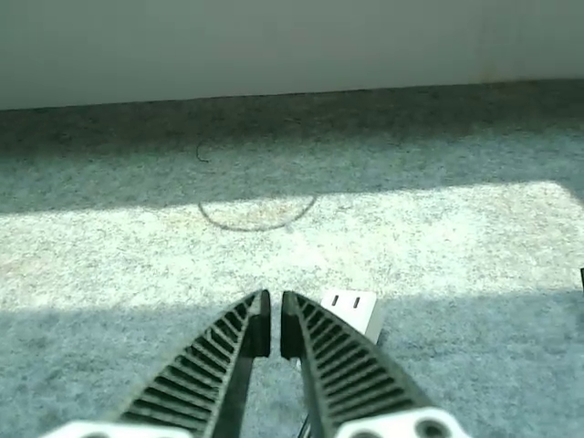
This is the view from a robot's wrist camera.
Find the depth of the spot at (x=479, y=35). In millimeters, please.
478 millimeters.
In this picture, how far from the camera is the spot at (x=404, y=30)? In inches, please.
18.7 inches.
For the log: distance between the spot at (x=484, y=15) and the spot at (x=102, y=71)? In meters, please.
0.449 meters.
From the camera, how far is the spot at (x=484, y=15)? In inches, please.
18.3 inches.
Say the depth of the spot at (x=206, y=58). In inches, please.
19.3 inches.
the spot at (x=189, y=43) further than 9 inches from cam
Yes.
